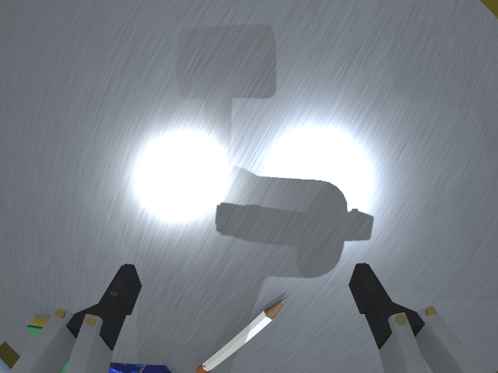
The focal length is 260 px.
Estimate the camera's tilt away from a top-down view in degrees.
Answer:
14°
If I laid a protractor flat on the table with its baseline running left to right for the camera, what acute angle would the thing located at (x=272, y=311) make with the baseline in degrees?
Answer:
55°
